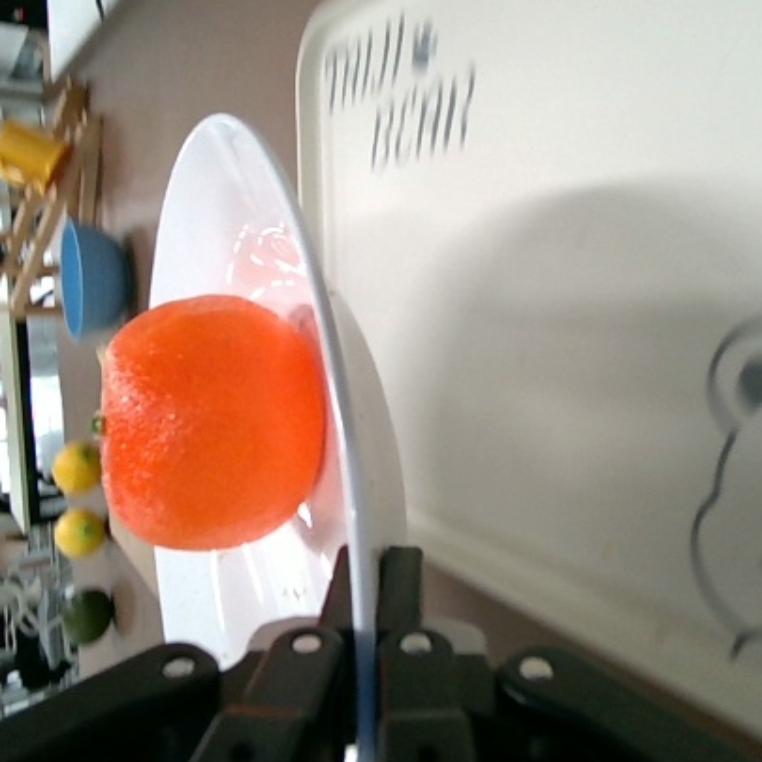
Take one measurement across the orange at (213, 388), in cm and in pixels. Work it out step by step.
True size ~ 6.9 cm
Edge pixels: (213, 296), (213, 546)
Size in pixels = 546 - 296 = 250 px
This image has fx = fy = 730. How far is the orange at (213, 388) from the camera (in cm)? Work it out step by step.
Depth = focal length * true size / size in pixels = 730 * 6.9 / 250 = 20.1 cm
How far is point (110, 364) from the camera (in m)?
0.20
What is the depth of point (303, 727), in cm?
9.3
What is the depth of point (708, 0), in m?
0.21
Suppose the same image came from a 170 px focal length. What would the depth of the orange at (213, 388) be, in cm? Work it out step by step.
Depth = focal length * true size / size in pixels = 170 * 6.9 / 250 = 4.7 cm
